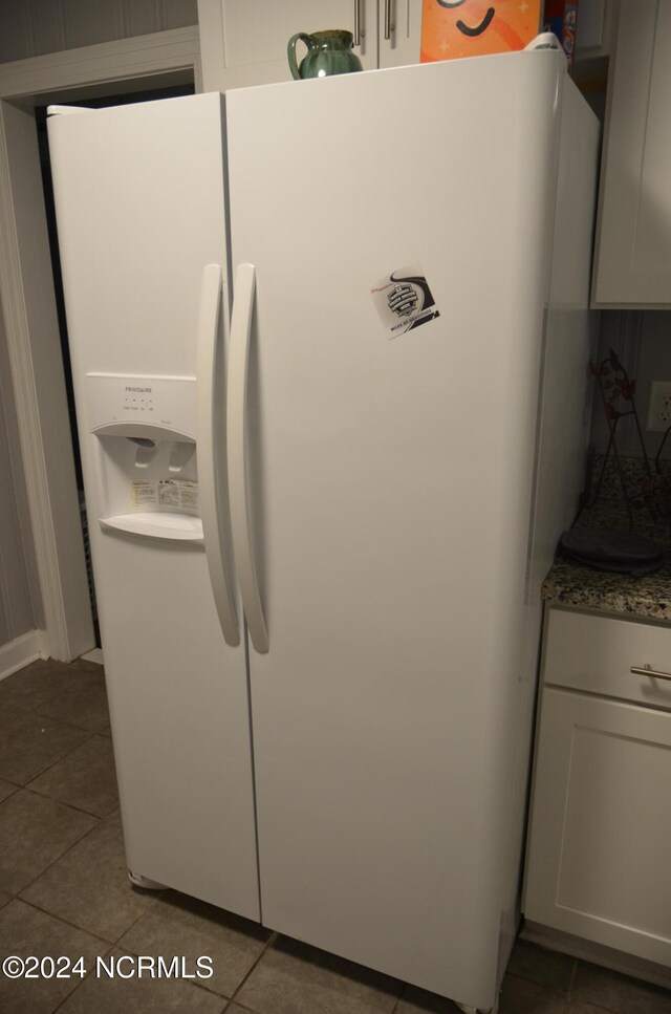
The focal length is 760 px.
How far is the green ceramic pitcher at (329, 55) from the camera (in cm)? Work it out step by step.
Endpoints: (289, 67), (359, 58)
True span ~ 12.5 cm
Span in the image = sqrt((359 - 289)**2 + (67 - 58)**2) = 71 px
Distance = focal length * true span / span in the image = 760 * 12.5 / 71 = 133.8 cm
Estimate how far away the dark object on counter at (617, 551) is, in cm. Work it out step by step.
Endpoints: (558, 545), (664, 558)
True span ~ 22.1 cm
Span in the image = sqrt((664 - 558)**2 + (558 - 545)**2) = 107 px
Distance = focal length * true span / span in the image = 760 * 22.1 / 107 = 157.0 cm
